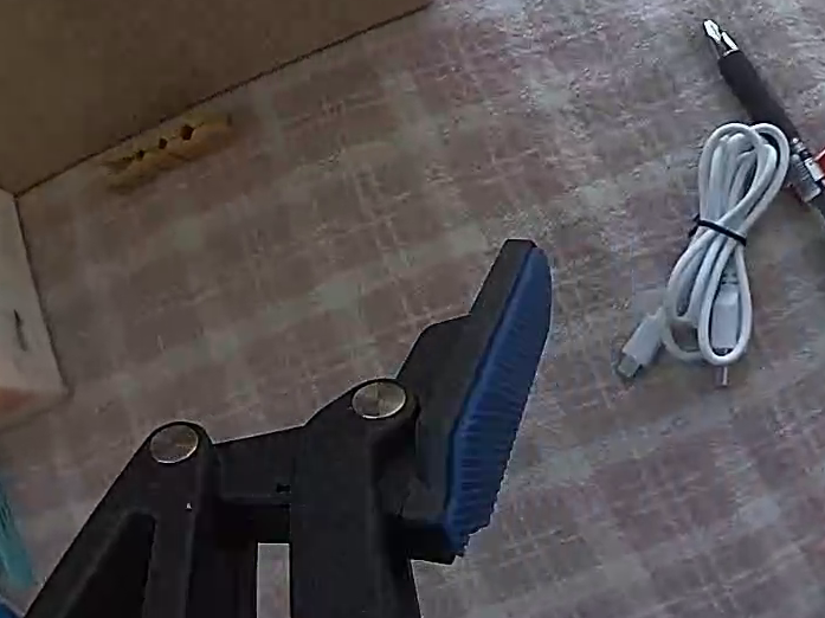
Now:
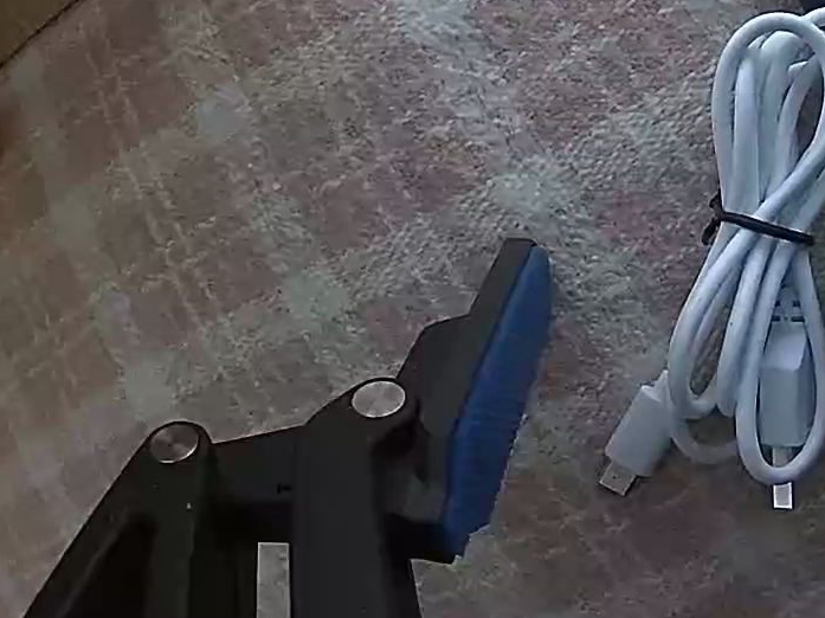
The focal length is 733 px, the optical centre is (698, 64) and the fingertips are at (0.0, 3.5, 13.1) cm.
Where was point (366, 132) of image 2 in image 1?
[507, 155]
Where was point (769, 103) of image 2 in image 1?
[729, 169]
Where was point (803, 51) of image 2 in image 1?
[748, 145]
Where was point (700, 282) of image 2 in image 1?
[683, 255]
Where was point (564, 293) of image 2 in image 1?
[610, 252]
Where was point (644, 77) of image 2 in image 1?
[664, 144]
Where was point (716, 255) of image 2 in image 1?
[694, 241]
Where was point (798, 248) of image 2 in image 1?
[737, 243]
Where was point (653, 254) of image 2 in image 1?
[661, 237]
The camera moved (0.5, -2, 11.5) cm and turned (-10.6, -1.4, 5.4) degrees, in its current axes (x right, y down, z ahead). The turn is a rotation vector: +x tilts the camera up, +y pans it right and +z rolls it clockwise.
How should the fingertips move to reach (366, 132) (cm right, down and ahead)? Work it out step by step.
Same point in image 1: (507, 155)
Lens distortion: too large to triangulate
Depth by eye ≈ 12.3 cm
Right of the camera ≈ -6.0 cm
Down from the camera ≈ 1.2 cm
Offset = (right, down, depth) − fingertips = (-6.0, 1.2, 12.3) − (0.0, 3.5, 13.1) = (-6.0, -2.3, -0.8) cm
Is that point where the fingertips would close? no
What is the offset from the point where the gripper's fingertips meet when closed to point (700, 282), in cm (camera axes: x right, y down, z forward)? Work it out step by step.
Same point in image 1: (683, 255)
Lens distortion: small
With the camera's turn undone = (683, 255) rotated by (10.6, 1.4, -5.4) degrees = (712, 115)
Shift in y = 115 − 282 = -167 px
Pixels from centre = 115 − 64 = 51 px
Depth = (focal length × move down − pixels from centre × move ahead) / shift = (733 × (-2) − 51 × 11.5) / (-167) = (-1466 − 586.5) / (-167) = -2052.5 / (-167) = 12.3 cm
Right of the camera = (x − centre x) × depth / focal length = (700 − 698) × 12.3 / 733 = 0.0 cm
Down from the camera = (y − centre y) × depth / focal length = (282 − 64) × 12.3 / 733 = 3.7 cm
Offset = (right, down, depth) − fingertips = (0.0, 3.7, 12.3) − (0.0, 3.5, 13.1) = (0.0, 0.2, -0.8) cm
Is that point where the fingertips would close? yes
